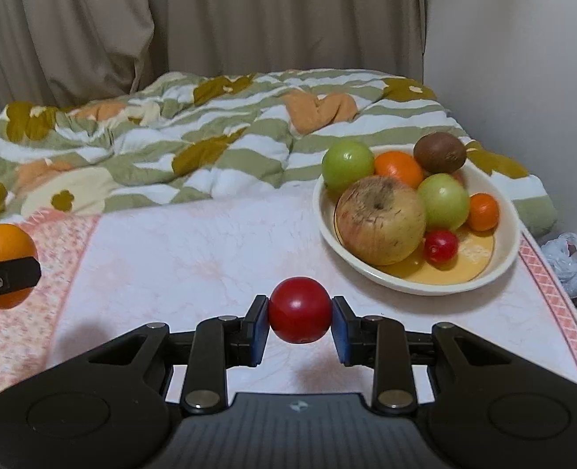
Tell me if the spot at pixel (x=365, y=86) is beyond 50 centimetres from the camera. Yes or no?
yes
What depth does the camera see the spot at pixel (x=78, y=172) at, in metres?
0.713 metres
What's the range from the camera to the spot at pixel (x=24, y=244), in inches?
6.3 inches
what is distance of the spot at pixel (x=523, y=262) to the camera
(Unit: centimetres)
25.9 centimetres
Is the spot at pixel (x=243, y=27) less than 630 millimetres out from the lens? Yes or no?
no
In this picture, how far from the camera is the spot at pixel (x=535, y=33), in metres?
0.529 metres
